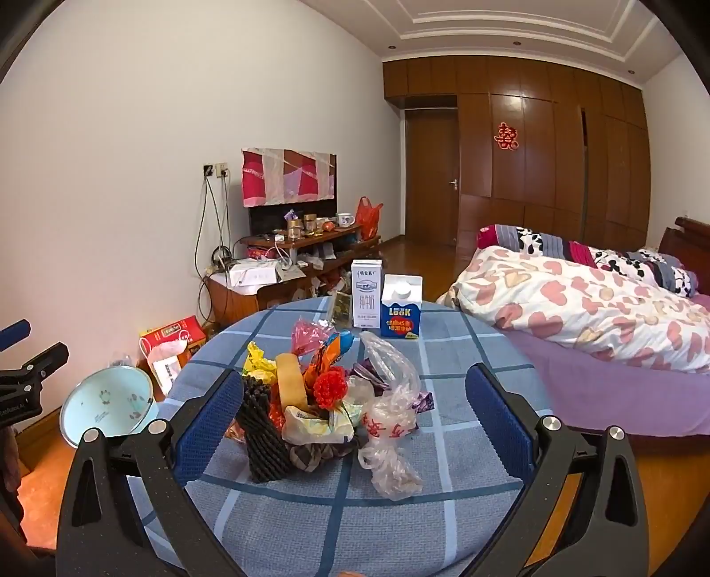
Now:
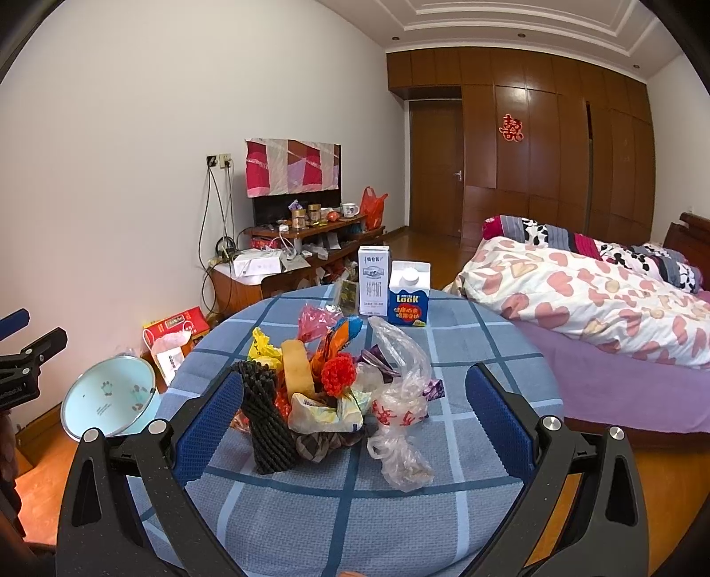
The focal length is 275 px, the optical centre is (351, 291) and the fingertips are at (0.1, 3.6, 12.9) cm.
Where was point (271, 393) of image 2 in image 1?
[265, 406]
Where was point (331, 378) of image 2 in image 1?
[323, 392]
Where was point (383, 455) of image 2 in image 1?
[373, 466]
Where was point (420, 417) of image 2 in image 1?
[408, 430]
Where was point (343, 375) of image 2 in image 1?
[334, 389]
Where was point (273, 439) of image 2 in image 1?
[267, 450]
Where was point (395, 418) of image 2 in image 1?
[384, 430]
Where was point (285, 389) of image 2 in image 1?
[278, 401]
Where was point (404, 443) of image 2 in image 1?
[393, 454]
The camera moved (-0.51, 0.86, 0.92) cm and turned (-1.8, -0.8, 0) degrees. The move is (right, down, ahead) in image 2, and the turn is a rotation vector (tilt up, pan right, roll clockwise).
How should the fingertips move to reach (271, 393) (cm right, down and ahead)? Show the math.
In image 1: (265, 406)
Lens distortion: too large to triangulate
Estimated depth: about 20.2 cm
Right of the camera: about -6.4 cm
Down from the camera: about 8.1 cm
From the fingertips = (right, down, depth) - fingertips = (-6.4, 8.1, 20.2) - (0.1, 3.6, 12.9) = (-6.5, 4.5, 7.3) cm
Would the fingertips close on that exact spot? no
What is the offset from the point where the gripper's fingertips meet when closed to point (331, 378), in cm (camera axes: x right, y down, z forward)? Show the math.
In image 1: (323, 392)
Lens distortion: small
With the camera's turn undone = (323, 392) rotated by (1.8, 0.8, 0) degrees = (327, 382)
Disparity in x = 327 - 331 = -4 px, too small to triangulate
Estimated depth: about 25.6 cm
Right of the camera: about -1.9 cm
Down from the camera: about 8.4 cm
From the fingertips = (right, down, depth) - fingertips = (-1.9, 8.4, 25.6) - (0.1, 3.6, 12.9) = (-2.0, 4.8, 12.7) cm
Would the fingertips close on that exact spot? no
